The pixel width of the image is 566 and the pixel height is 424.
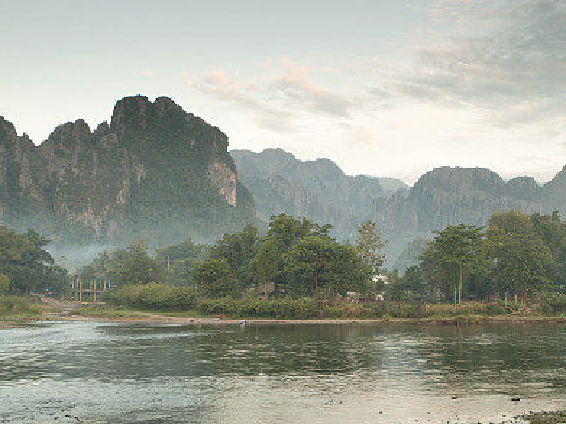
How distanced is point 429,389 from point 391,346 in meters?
24.2

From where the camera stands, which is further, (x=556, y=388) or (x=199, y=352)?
(x=199, y=352)

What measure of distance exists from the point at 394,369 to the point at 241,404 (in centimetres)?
1420

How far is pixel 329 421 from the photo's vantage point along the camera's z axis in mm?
23808

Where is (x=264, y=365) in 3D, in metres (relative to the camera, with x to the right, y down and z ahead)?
(-1.28, 11.26, 42.66)

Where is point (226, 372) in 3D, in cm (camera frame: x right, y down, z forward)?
(-369, 1087, 3949)

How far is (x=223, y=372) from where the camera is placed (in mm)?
39530

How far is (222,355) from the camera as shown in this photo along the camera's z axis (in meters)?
50.1

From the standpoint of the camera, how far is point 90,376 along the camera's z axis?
39505 millimetres

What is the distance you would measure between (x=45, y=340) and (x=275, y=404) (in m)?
48.5

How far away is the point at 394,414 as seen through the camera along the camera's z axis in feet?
81.2

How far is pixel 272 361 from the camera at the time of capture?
148ft

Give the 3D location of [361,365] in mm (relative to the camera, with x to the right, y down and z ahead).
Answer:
(5619, 11037, 41427)

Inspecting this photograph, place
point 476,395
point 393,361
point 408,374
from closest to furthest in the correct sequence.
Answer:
point 476,395 < point 408,374 < point 393,361

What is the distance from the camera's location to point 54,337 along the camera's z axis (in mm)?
72278

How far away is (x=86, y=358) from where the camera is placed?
50.7 m

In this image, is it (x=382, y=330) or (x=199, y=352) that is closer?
(x=199, y=352)

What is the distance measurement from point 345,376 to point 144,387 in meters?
12.0

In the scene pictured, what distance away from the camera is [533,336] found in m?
61.4

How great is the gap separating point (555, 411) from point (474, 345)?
30555 millimetres

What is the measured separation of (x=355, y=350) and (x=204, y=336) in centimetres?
2444

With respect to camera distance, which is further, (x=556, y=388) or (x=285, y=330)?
(x=285, y=330)

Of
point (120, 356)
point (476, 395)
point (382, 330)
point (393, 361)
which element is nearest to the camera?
point (476, 395)
